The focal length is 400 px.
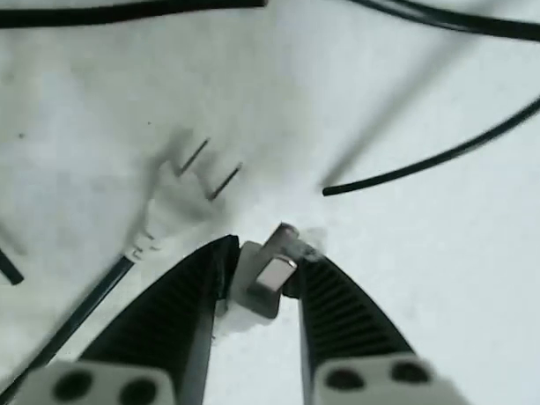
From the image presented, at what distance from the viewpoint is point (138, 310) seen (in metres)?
0.098

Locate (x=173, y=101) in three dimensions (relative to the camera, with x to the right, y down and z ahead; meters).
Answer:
(-0.029, -0.031, 0.121)

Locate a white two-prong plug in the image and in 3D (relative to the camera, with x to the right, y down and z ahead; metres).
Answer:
(270, 276), at (0.000, 0.021, 0.114)

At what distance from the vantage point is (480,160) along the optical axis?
0.142 metres

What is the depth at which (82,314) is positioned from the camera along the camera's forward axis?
14.4 centimetres

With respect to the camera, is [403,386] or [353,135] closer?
[403,386]

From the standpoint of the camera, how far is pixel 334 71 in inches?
4.85

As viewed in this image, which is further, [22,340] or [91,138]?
[22,340]

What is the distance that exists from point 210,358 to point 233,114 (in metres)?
0.099

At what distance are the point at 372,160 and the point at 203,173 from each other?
0.058 m

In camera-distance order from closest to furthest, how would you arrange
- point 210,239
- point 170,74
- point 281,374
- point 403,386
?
point 403,386, point 170,74, point 210,239, point 281,374

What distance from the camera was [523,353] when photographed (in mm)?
184

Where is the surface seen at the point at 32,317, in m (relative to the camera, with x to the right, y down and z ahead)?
(-0.086, 0.041, 0.146)

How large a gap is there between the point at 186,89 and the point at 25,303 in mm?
96

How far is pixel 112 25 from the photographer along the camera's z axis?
0.111m

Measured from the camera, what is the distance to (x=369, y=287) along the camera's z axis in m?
0.158

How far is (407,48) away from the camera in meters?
0.123

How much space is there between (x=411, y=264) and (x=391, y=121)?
0.059m
